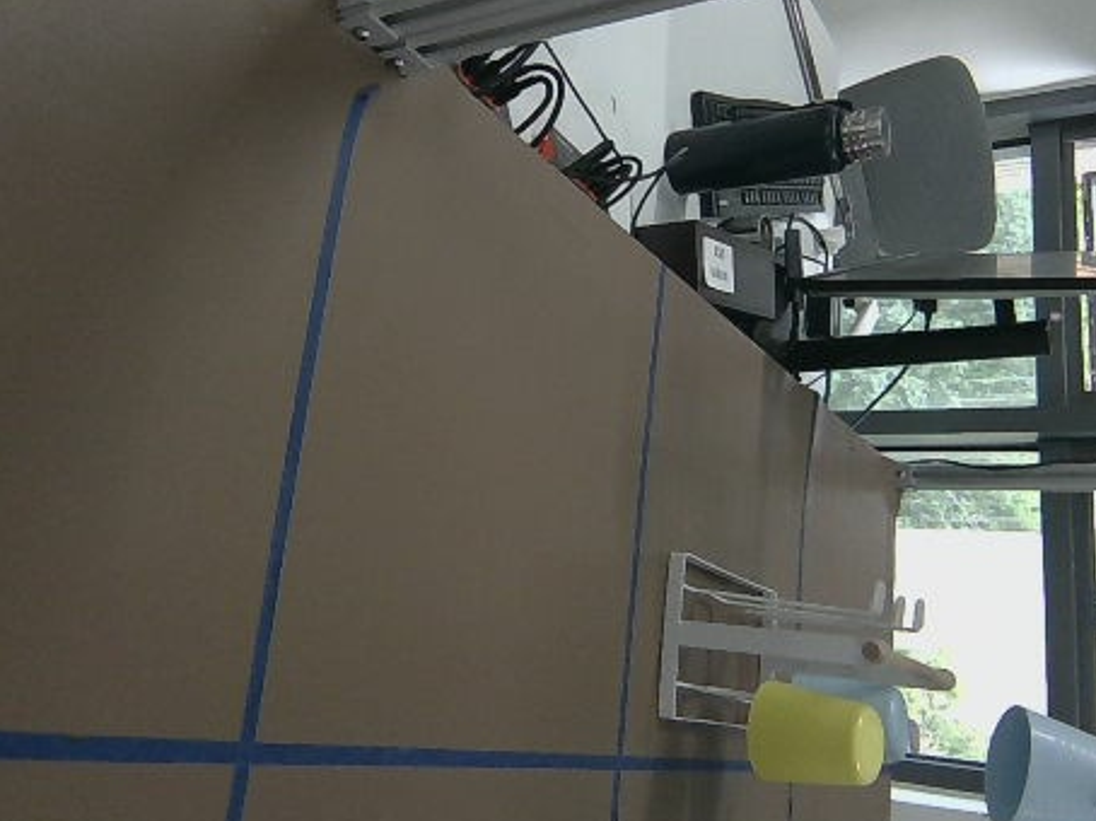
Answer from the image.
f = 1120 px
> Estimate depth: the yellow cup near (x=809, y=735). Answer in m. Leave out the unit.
0.840
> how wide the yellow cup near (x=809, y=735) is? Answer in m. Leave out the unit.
0.067
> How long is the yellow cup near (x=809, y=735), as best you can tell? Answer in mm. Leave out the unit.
97
